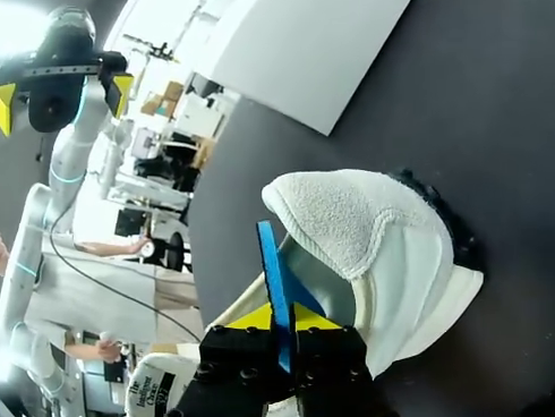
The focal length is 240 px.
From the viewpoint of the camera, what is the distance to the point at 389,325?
0.09 meters

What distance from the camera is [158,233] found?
239.3 cm

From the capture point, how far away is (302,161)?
28.3 cm

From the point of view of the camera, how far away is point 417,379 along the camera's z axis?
11.3cm

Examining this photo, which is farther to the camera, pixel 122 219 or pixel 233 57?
pixel 122 219

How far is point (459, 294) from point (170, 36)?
4290mm

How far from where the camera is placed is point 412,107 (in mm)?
172

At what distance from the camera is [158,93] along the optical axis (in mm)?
3377

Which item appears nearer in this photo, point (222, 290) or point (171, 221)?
point (222, 290)

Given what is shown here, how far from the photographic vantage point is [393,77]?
19.3cm

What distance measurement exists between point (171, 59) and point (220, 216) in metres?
1.34

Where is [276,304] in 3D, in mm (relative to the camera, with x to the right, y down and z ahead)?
(0, 40, 95)

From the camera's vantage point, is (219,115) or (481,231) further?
(219,115)

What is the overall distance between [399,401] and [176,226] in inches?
100.04

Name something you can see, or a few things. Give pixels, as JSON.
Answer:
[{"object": "thin blue insole", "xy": [274, 280]}, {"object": "tongue", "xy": [346, 218]}]

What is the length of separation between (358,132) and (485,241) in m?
0.16

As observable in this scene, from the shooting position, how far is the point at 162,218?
239.5 centimetres

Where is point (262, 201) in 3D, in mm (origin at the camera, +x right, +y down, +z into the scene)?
(-22, -10, 338)
